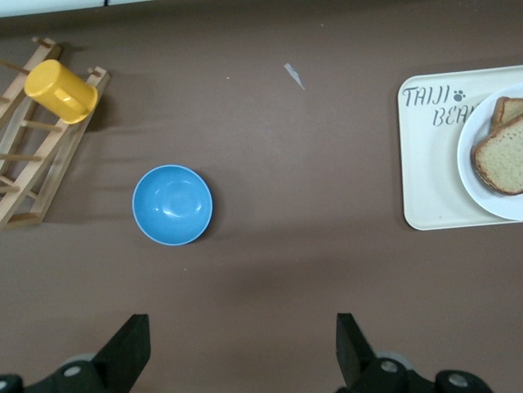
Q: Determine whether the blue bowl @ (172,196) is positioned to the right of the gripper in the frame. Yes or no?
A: no
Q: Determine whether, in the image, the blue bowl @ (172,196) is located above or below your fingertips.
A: above
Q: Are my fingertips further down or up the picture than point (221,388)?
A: up
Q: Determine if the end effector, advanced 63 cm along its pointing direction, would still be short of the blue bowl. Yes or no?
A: no
